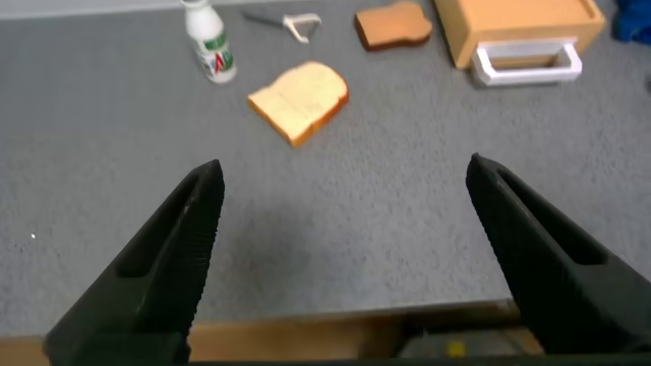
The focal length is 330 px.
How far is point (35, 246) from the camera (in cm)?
42.4
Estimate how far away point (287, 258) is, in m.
0.41
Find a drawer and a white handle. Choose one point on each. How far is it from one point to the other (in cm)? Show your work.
Drawer: at (532, 25), depth ≈ 46.2 cm
White handle: at (541, 47), depth ≈ 48.7 cm
Difference across the image ≈ 3.6 cm
Depth difference = 48.7 - 46.2 = 2.5 cm
Straight-line distance = √(difference across the image² + depth difference²) = √(3.6² + 2.5²) = 4.4 cm
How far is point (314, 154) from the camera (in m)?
0.47
